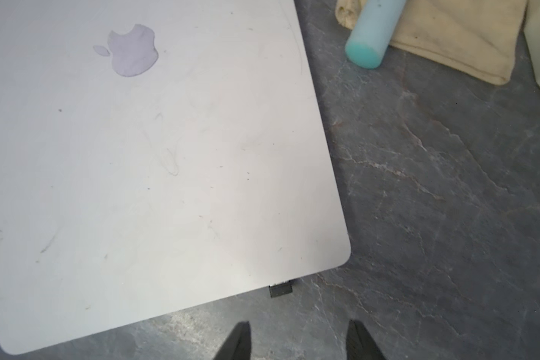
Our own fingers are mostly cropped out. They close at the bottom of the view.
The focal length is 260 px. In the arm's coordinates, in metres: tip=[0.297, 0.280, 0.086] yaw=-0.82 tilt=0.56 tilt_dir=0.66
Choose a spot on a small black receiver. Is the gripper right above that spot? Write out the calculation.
Small black receiver: pixel (282, 289)
Spot straight below the gripper: (292, 287)
Gap right in the image ≈ -0.006 m
Gap up in the image ≈ -0.001 m
Image right, in the arm's axes = (cos(yaw), sin(yaw)) = (cos(-0.82), sin(-0.82)) = (0.682, -0.731)
Image up, in the arm's axes = (-sin(yaw), cos(yaw)) = (0.731, 0.682)
Move = gap right * image right + gap up * image up = -0.006 * (0.682, -0.731) + (-0.001) * (0.731, 0.682) = (-0.005, 0.004) m
Target = tip + move = (0.297, 0.280) + (-0.005, 0.004) = (0.292, 0.284) m
Length of the move = sqrt((-0.005)^2 + 0.004^2) = 0.006 m
Lined up (within 0.02 m)? 0.006 < 0.02, so yes
